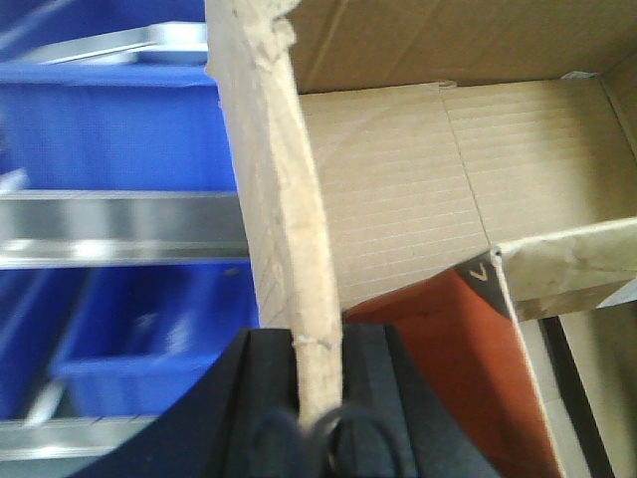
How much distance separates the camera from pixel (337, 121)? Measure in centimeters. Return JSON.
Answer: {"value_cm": 32.7}
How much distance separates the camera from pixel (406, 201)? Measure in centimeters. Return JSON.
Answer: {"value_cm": 32.0}
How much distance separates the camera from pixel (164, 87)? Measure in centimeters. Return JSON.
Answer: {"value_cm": 49.3}
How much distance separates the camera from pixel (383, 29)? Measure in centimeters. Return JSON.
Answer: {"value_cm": 27.8}
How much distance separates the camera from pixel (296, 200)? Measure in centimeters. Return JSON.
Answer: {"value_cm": 10.1}
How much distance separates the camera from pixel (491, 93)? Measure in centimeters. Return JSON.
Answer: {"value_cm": 36.1}
